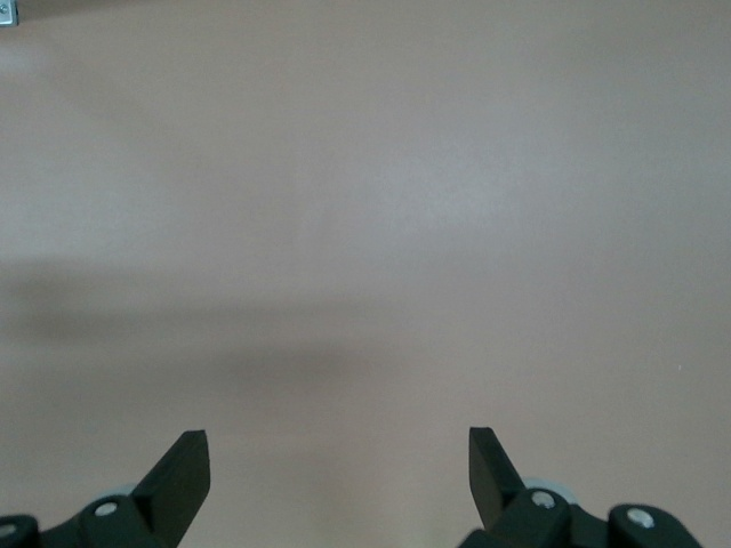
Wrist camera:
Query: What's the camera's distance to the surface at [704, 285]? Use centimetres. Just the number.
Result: 64.2
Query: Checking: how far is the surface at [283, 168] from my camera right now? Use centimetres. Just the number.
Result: 65.2
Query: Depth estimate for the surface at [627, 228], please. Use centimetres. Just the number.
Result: 63.8
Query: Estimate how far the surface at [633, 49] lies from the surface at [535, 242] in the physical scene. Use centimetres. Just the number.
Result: 29.6
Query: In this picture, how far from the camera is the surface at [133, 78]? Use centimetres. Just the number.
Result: 64.8
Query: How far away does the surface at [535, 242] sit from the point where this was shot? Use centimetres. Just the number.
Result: 64.7
